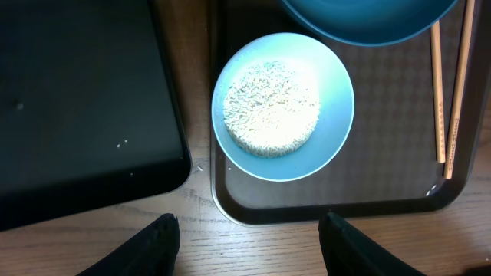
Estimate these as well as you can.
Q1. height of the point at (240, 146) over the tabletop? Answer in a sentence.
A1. Its height is 1.5 centimetres.

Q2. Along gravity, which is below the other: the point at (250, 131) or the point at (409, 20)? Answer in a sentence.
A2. It's the point at (250, 131).

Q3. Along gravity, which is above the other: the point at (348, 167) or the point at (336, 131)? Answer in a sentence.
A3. It's the point at (336, 131).

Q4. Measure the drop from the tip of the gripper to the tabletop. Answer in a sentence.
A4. I'd estimate 15.9 centimetres.

